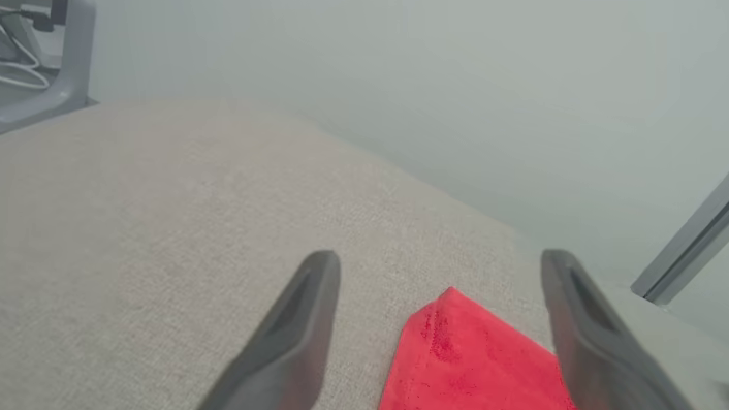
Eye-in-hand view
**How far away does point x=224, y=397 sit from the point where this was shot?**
approximately 7.4 cm

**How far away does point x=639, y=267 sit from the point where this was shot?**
approximately 71.8 cm

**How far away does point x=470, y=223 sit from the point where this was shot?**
approximately 43.4 cm

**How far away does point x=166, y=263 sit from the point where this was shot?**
approximately 27.5 cm

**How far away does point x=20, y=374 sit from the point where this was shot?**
approximately 20.7 cm

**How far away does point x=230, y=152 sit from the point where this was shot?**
approximately 39.6 cm

